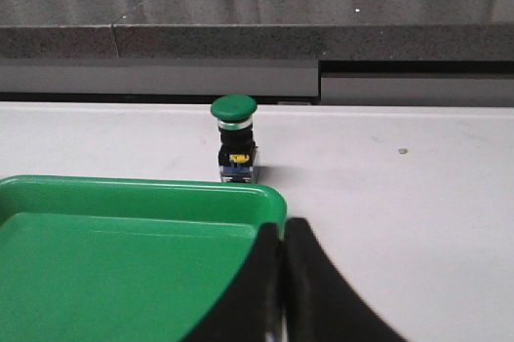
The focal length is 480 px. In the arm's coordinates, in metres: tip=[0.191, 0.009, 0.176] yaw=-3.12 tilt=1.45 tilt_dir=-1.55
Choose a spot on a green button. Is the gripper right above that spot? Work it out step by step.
Green button: pixel (234, 134)
Going straight down, the gripper lands: below the picture
Error right in the picture ≈ -0.045 m
Error up in the picture ≈ 0.257 m
Picture right, in the arm's axes = (cos(yaw), sin(yaw)) = (cos(-3.12), sin(-3.12)) = (-1.000, -0.022)
Picture up, in the arm's axes = (-sin(yaw), cos(yaw)) = (0.022, -1.000)
Move = error right × picture right + error up × picture up = -0.045 × (-1.000, -0.022) + 0.257 × (0.022, -1.000) = (0.051, -0.256) m
Goal = tip + move = (0.191, 0.009) + (0.051, -0.256) = (0.242, -0.247) m
Distance to move = √(0.051² + (-0.256)²) = 0.261 m
Lined up (within 0.02 m)? 0.261 ≥ 0.02, so no
